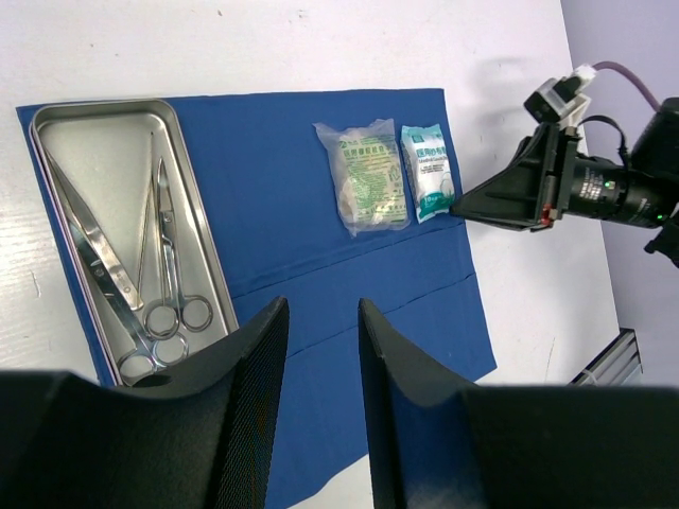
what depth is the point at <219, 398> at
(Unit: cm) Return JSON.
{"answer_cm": 7}

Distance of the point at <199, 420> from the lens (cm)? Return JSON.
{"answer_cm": 6}

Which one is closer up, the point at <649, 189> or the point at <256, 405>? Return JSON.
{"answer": "point at <256, 405>"}

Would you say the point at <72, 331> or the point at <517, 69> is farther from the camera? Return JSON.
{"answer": "point at <517, 69>"}

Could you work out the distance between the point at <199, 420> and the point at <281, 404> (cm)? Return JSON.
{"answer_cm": 32}

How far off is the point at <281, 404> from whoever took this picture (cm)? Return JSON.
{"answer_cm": 37}

